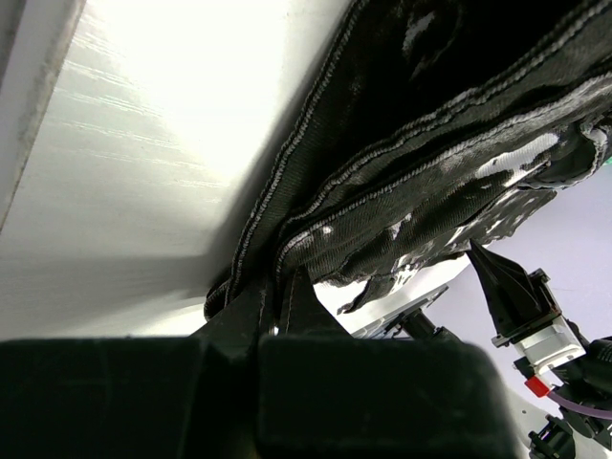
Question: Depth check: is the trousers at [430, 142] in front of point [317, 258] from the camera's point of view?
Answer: yes

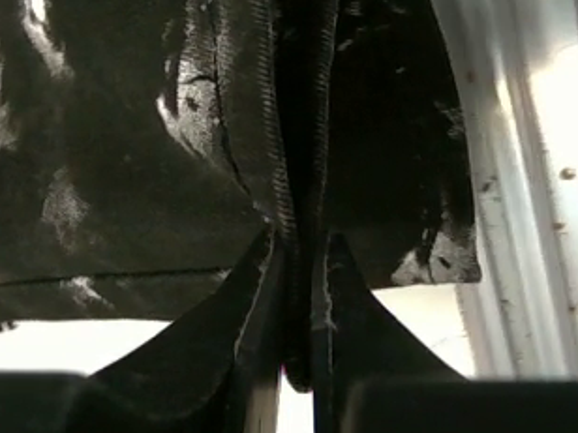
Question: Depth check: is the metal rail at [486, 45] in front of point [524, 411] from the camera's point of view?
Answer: no

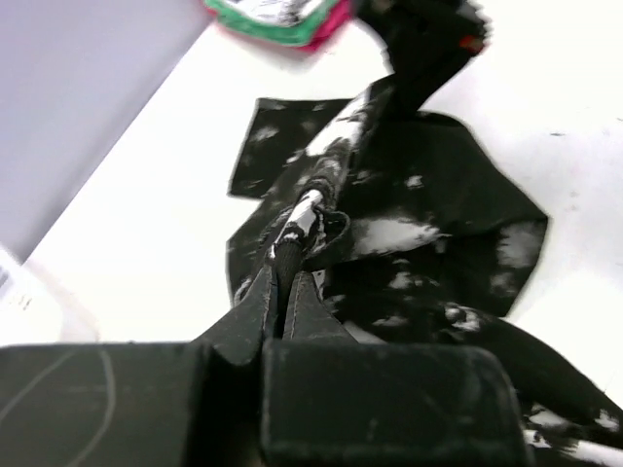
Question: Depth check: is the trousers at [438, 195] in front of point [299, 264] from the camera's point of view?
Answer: no

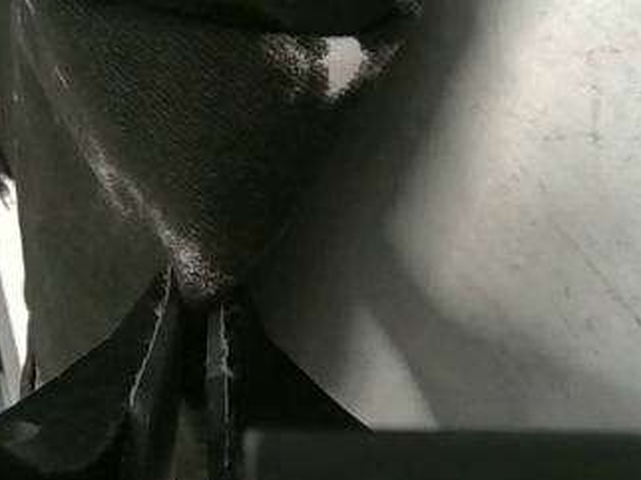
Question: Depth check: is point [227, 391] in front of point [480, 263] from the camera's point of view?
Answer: yes

